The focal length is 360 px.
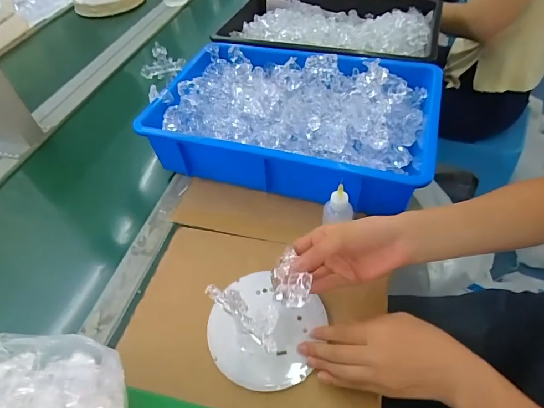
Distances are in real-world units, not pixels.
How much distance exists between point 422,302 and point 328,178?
0.239 m

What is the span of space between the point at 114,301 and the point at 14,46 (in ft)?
3.629

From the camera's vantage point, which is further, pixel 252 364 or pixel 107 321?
pixel 107 321

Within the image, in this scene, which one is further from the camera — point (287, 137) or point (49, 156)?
point (49, 156)

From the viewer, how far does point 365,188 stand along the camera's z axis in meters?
0.442

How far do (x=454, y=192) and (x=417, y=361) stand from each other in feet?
4.138

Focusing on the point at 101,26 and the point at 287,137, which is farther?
the point at 101,26

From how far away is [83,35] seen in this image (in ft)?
3.881

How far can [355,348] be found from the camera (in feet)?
1.093

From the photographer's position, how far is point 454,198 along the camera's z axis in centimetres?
142.1

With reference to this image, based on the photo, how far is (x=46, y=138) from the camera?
2.242ft

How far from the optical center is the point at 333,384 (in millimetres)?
343

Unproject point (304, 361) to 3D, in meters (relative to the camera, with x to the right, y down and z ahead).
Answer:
(0.033, 0.162, 0.366)

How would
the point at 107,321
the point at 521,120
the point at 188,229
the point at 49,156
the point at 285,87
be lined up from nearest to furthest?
the point at 107,321, the point at 188,229, the point at 285,87, the point at 49,156, the point at 521,120

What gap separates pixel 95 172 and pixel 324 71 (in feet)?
1.924

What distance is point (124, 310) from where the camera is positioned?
1.420ft

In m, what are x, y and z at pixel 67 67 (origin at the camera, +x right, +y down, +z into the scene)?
(-0.725, -0.485, 1.264)

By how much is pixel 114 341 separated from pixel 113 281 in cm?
7.7

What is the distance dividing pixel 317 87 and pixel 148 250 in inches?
14.13

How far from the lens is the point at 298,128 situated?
51.4 cm

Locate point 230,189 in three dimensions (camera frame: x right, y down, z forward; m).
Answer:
(-0.064, -0.022, 0.543)

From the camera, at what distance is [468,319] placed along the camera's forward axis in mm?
468

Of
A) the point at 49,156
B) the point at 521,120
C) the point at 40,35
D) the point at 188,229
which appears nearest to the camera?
the point at 188,229
